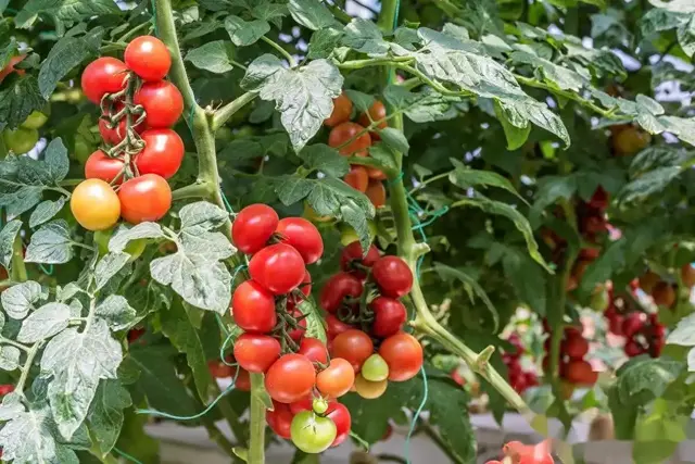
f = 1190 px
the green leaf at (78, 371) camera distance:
74.9 cm
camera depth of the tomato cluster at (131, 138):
82.4 cm
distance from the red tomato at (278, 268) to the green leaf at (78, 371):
16.1 cm
